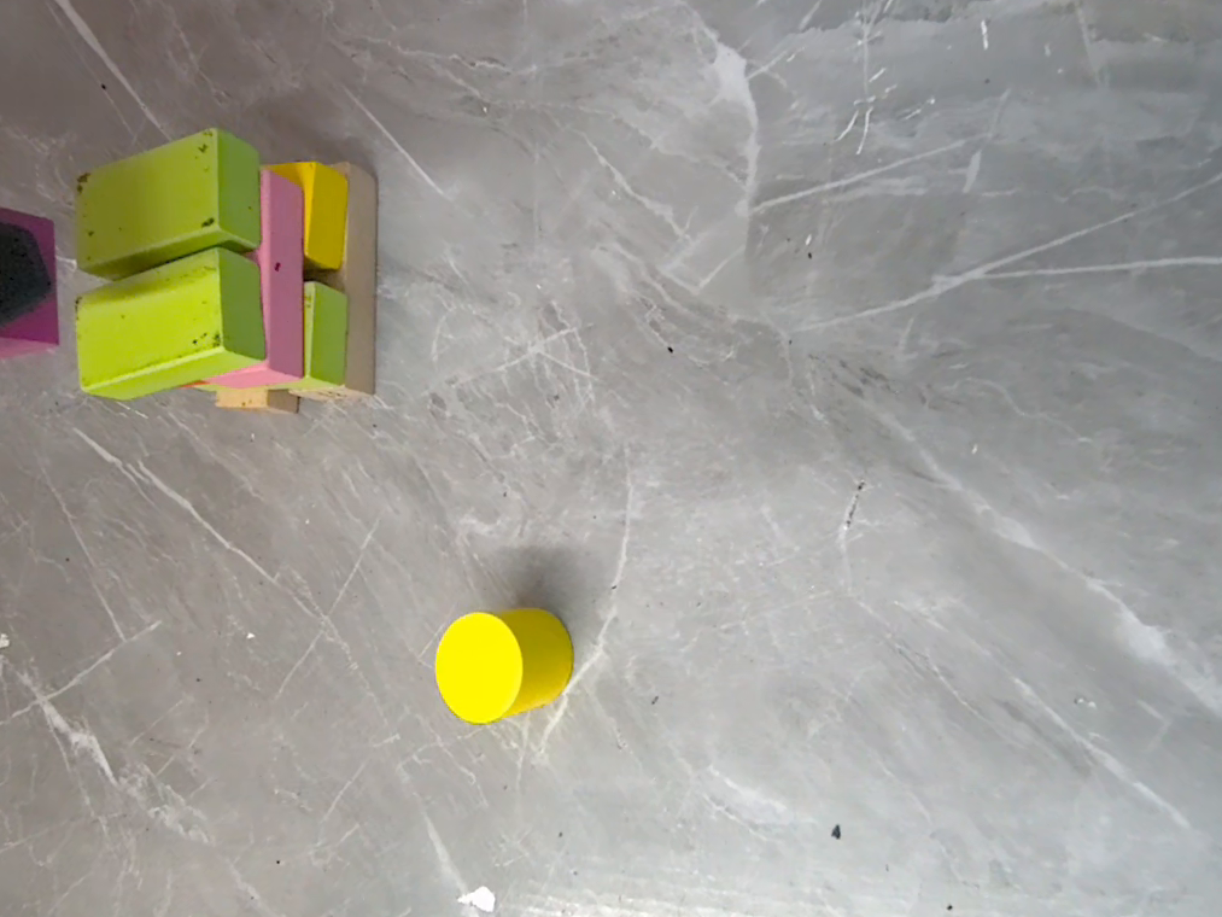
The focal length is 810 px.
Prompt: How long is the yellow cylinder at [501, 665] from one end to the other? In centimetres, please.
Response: 4

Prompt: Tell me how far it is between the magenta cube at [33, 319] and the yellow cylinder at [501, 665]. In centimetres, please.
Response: 14

